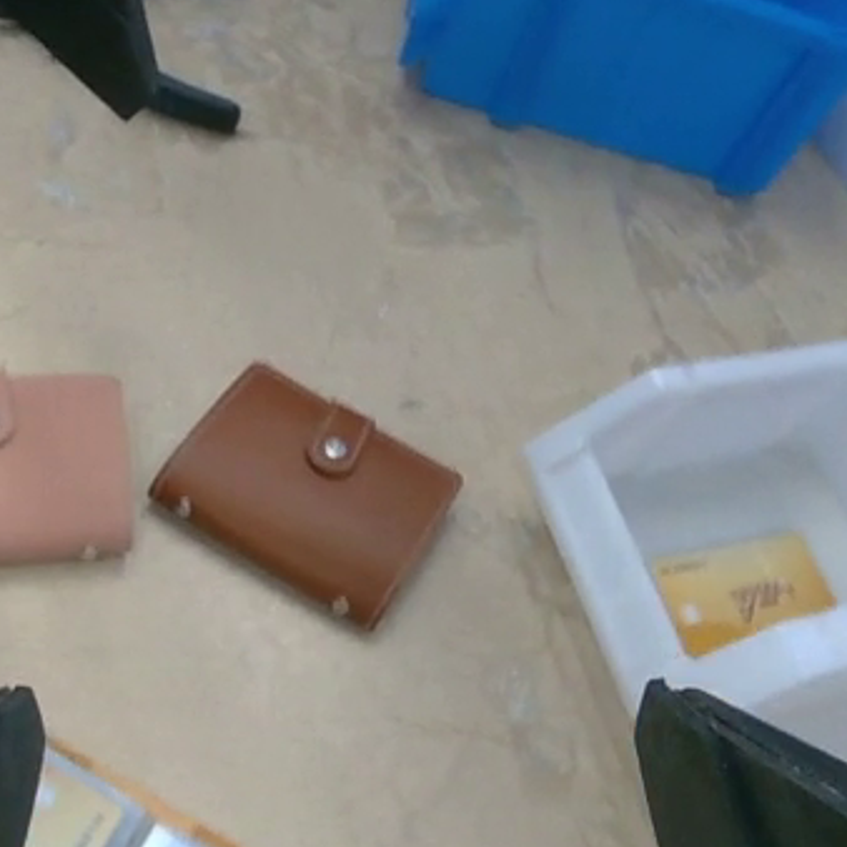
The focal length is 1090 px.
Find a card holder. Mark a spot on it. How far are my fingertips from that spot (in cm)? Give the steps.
Where the fingertips would meet: pixel (338, 736), depth ~ 14.6 cm
Card holder: pixel (286, 479), depth ~ 43.9 cm
Ahead = object depth - fingertip depth = 43.9 - 14.6 = 29.3 cm
Right of the fingertips ~ -2.5 cm
Down from the fingertips ~ -3.1 cm
Straight-line distance = sqrt(ahead**2 + right**2 + down**2) = sqrt(29.3**2 + (-2.5)**2 + (-3.1)**2) = 29.6 cm
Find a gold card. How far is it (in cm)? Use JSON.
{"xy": [737, 587], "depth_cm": 48.3}
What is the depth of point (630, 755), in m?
0.434
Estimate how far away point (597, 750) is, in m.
0.432
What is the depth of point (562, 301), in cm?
55.1
